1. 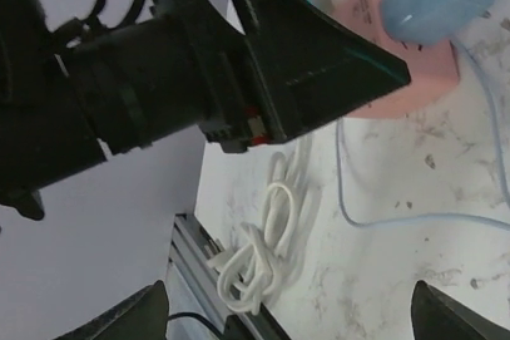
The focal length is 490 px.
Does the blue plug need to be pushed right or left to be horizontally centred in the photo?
left
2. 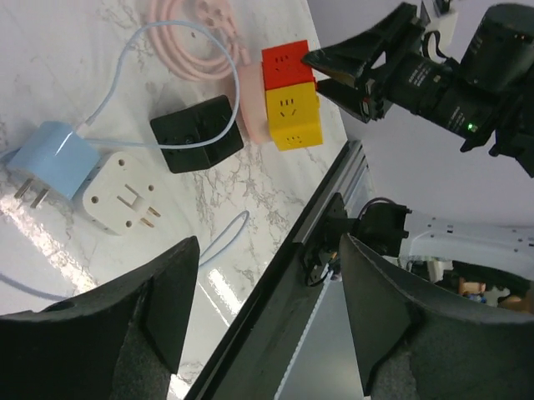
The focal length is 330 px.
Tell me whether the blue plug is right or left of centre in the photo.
left
